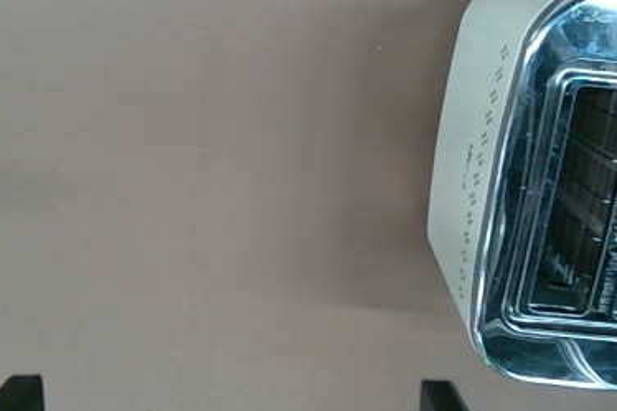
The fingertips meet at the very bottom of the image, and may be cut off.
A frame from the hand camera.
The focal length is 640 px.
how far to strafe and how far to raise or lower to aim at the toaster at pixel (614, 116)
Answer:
0.203 metres to the right, 0.062 metres up
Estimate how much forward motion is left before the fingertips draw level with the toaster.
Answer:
~0.204 metres
